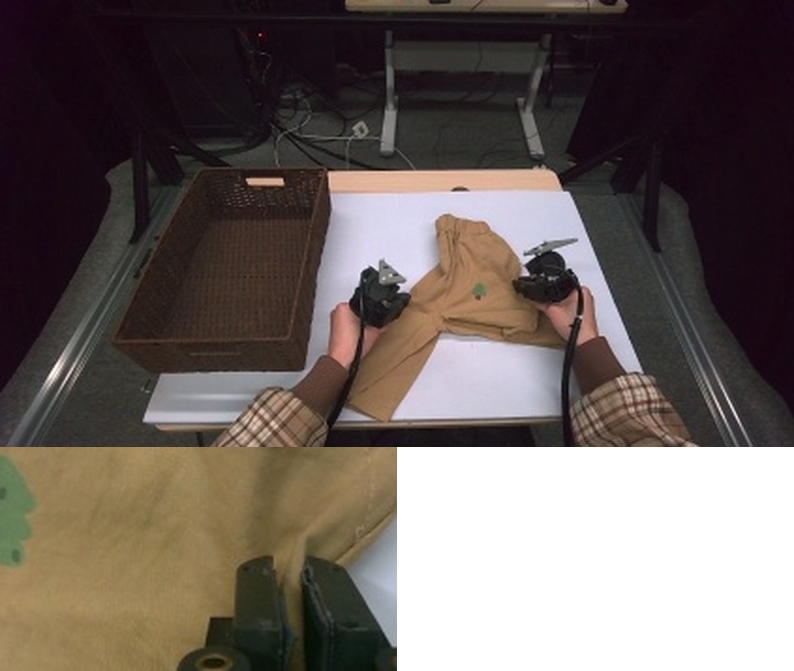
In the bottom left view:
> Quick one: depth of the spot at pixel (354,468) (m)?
0.112
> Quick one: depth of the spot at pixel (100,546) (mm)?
122
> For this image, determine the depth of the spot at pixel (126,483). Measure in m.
0.125
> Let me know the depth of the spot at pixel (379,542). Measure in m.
0.112
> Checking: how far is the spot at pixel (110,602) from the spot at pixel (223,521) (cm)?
3.4
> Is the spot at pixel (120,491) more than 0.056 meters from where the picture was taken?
yes
